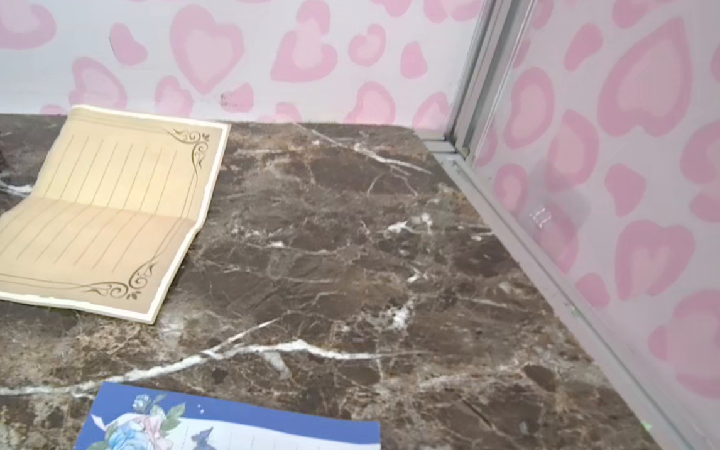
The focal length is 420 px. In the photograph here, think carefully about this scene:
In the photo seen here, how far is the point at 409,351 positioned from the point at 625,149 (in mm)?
252

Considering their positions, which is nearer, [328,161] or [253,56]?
[328,161]

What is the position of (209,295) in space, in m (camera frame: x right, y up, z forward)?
(-0.091, -0.039, 0.238)

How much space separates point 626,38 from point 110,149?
1.339 feet

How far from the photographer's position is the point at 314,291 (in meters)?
0.260

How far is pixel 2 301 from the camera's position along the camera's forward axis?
0.659ft

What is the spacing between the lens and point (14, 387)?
0.543 feet

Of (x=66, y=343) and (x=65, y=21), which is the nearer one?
(x=66, y=343)

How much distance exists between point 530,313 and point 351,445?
15.8 cm

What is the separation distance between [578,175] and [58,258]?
0.418 meters

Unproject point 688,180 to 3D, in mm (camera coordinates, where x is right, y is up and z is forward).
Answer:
(215, 24, 334)

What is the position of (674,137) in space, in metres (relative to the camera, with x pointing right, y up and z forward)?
(0.211, 0.052, 0.344)

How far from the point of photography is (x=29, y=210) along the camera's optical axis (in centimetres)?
26.1

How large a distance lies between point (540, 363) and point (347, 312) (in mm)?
110

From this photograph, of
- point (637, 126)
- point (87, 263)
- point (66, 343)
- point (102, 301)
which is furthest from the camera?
point (637, 126)

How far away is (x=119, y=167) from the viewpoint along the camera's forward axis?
310mm

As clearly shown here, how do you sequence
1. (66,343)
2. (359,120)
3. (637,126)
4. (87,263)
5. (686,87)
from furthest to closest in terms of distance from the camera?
1. (359,120)
2. (637,126)
3. (686,87)
4. (87,263)
5. (66,343)

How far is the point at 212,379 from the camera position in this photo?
195mm

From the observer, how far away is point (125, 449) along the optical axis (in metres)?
0.152

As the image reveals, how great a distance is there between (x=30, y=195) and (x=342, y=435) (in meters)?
0.278

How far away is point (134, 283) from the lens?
22.8 cm

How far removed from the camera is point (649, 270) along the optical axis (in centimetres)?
35.2

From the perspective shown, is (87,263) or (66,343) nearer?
(66,343)
